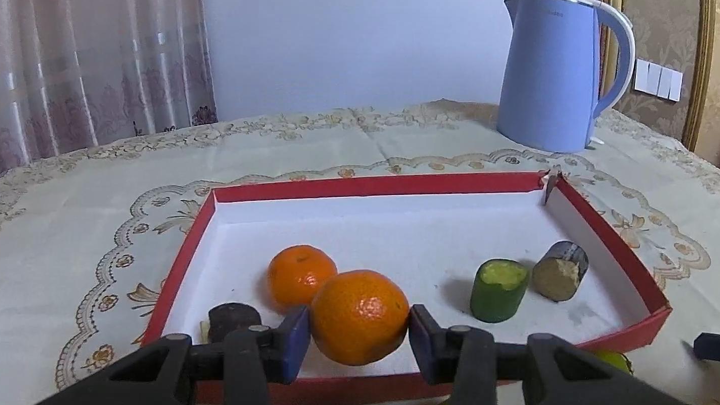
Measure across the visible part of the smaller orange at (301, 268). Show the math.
Physical size: about 4.1 cm
Edge pixels: (273, 300), (319, 249)
Apparent size = sqrt((319 - 273)^2 + (300 - 249)^2) = 69 px
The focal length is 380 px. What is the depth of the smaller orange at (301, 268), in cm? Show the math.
Distance = focal length * physical size / apparent size = 380 * 4.1 / 69 = 22.6 cm
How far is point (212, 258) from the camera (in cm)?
27.3
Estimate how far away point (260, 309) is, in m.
0.23
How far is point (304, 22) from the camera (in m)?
1.03
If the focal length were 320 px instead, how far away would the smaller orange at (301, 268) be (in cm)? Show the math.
Distance = focal length * physical size / apparent size = 320 * 4.1 / 69 = 19.0 cm
